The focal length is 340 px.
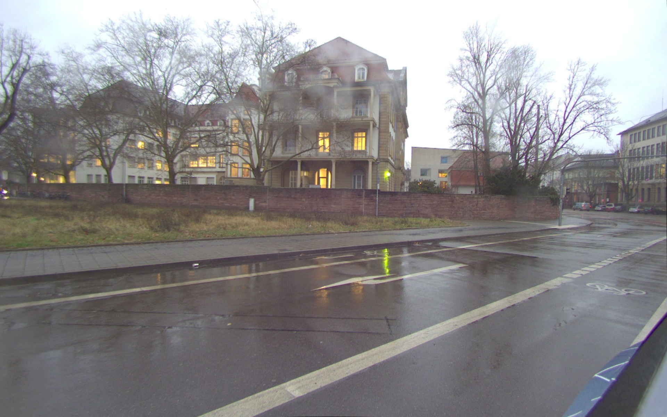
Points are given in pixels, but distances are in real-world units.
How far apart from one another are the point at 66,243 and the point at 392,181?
43.7 meters

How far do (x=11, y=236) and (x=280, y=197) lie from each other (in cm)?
2357

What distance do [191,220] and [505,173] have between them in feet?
94.4

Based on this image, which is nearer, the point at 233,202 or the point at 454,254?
the point at 454,254

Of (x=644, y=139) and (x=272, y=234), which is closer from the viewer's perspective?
(x=272, y=234)

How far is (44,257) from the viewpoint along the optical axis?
7.76 meters

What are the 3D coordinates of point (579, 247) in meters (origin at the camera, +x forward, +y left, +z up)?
(12.90, -9.36, -1.56)

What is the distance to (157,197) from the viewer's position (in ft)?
123

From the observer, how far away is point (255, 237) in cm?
1244

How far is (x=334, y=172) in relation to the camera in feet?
136

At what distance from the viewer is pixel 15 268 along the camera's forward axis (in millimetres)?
6696

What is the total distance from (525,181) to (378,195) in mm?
14033

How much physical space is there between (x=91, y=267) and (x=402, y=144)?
5692 cm

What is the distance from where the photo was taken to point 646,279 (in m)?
7.26

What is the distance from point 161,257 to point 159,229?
13.3 feet

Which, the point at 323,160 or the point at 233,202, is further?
the point at 323,160

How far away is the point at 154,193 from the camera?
37.8 m

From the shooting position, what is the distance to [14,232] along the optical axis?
970 centimetres

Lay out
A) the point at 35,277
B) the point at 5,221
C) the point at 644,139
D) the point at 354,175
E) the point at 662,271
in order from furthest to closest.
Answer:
the point at 644,139 → the point at 354,175 → the point at 5,221 → the point at 662,271 → the point at 35,277

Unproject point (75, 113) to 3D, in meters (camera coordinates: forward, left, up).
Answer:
(36.75, 27.04, 9.29)

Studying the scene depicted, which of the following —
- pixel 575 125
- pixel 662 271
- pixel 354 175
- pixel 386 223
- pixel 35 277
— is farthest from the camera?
pixel 354 175

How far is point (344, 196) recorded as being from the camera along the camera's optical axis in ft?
102

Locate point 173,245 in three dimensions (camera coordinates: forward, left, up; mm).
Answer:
(10008, 4513, -1131)
